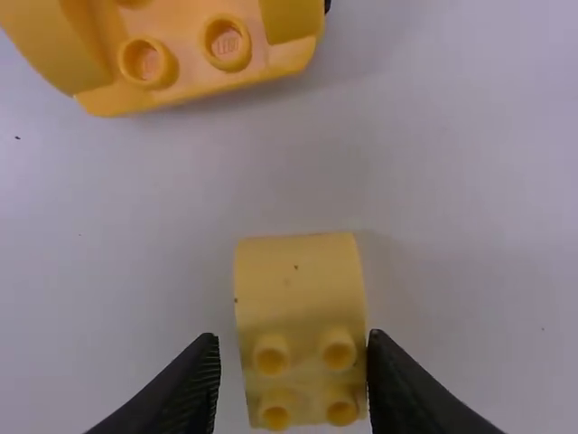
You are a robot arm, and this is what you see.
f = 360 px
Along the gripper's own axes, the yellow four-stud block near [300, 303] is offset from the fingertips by 0.1 inches right, 0.7 inches up and 0.1 inches back.
